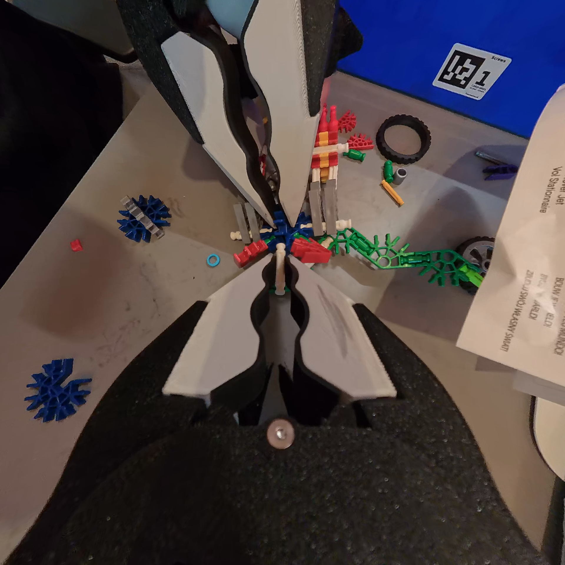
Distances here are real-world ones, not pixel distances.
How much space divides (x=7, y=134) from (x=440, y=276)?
319 millimetres

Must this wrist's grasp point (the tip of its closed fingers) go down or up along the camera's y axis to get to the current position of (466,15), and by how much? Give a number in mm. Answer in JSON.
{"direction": "up", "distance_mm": 157}

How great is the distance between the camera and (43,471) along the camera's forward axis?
5.80 inches

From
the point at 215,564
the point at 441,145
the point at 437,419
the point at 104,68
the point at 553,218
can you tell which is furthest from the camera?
the point at 104,68

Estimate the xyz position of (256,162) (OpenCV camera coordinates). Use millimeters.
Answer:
(-15, -70, 138)

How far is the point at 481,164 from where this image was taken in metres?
0.20

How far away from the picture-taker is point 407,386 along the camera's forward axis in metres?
0.07

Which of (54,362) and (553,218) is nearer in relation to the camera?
(553,218)

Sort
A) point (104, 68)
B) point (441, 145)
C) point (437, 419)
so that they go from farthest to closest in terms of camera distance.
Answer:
point (104, 68) > point (441, 145) > point (437, 419)

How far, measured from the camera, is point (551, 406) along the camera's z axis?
0.493 feet

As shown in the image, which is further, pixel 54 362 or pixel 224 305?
pixel 54 362

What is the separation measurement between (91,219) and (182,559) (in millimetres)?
224

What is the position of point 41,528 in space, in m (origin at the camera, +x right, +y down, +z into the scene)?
(-0.043, 0.044, 0.042)

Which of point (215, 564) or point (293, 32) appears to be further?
point (293, 32)

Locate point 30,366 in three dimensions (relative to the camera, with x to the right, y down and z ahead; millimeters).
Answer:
(-172, 58, 162)

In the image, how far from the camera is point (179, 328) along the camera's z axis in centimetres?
8.3

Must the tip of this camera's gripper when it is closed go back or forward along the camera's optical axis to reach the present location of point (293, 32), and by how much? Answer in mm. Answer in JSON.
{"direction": "back", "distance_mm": 61}

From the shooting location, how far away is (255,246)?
149 mm

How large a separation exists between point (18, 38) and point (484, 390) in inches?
17.11

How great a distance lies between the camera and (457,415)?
2.33 inches

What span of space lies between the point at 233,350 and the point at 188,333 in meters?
0.02

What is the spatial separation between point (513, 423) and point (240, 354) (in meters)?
0.19

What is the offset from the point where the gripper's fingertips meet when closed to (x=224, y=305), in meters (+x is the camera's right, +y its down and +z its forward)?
(-0.024, 0.024, -0.059)

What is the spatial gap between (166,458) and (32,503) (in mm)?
188

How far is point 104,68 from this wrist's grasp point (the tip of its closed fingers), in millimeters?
367

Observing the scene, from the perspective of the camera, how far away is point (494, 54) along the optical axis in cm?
16.4

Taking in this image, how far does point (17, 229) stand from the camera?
0.18 metres
